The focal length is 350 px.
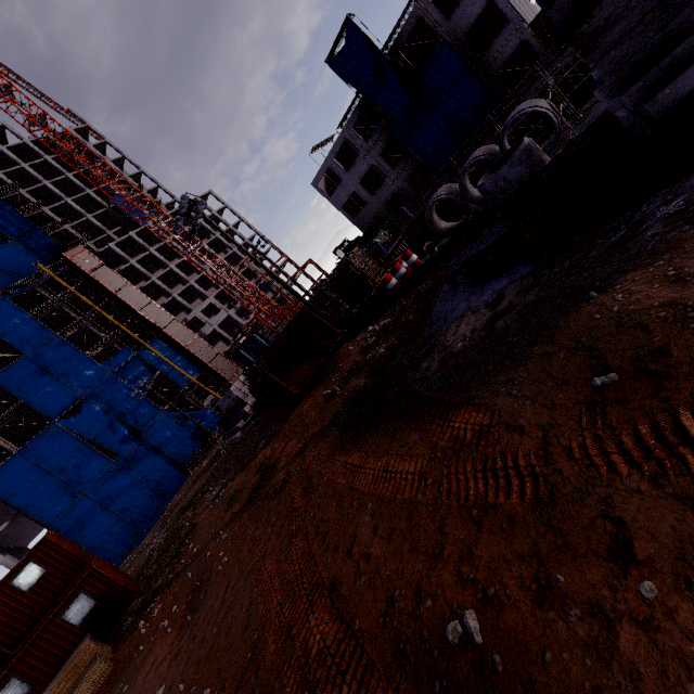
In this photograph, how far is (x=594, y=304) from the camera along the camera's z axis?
4320 millimetres

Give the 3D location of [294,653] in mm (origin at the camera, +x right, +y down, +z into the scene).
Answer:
(-708, 4124, 4672)

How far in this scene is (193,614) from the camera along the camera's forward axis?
9.23 m

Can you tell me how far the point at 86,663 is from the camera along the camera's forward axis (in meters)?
11.4

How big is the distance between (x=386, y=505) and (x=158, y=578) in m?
13.9

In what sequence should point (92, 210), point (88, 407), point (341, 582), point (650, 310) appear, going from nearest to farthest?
point (650, 310) < point (341, 582) < point (88, 407) < point (92, 210)

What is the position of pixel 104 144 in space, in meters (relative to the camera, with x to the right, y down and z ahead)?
(-47.06, -39.27, 67.38)

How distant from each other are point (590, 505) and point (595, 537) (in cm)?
26

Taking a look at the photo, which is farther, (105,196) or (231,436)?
(105,196)

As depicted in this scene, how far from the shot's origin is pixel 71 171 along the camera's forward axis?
2544 inches

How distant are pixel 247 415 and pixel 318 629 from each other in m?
24.9

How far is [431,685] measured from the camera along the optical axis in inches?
116

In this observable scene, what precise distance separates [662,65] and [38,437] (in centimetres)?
5358

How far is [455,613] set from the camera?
309 centimetres

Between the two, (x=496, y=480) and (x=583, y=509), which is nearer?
(x=583, y=509)

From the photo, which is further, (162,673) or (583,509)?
(162,673)

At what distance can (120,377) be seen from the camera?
46.0m

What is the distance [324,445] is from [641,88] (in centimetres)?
925

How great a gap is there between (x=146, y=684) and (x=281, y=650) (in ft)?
18.1

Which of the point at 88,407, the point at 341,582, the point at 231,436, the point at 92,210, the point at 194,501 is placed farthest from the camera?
the point at 92,210

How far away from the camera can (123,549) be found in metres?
38.6

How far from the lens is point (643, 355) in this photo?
333 centimetres

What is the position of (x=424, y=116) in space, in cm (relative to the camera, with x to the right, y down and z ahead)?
(730, -2171, 3269)
